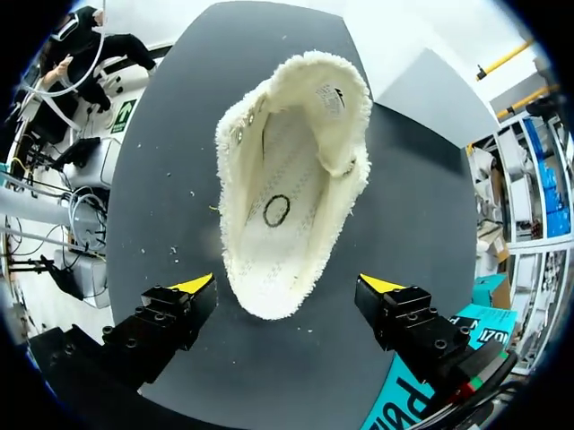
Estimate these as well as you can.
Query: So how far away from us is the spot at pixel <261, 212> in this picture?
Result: about 0.174 meters
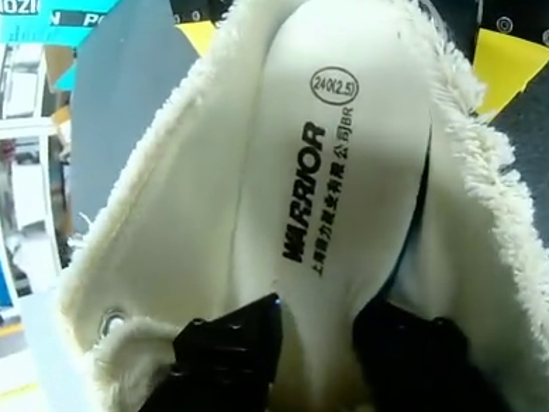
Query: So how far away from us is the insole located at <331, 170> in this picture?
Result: about 0.100 meters
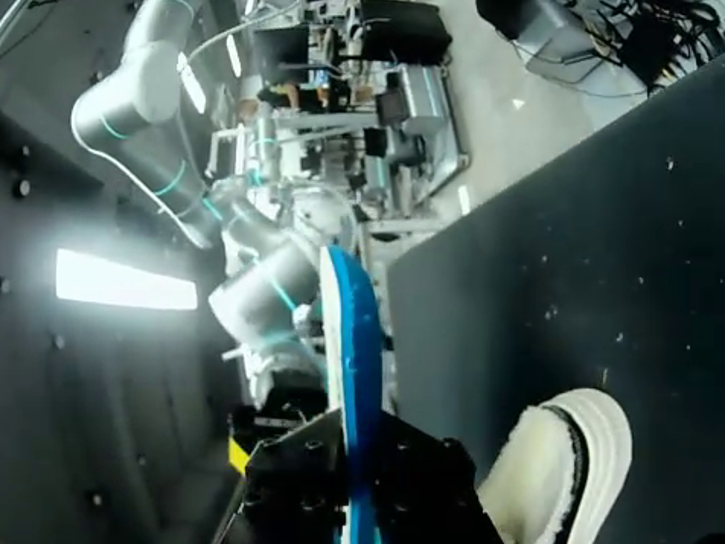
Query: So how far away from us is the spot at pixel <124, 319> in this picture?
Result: about 2.929 meters
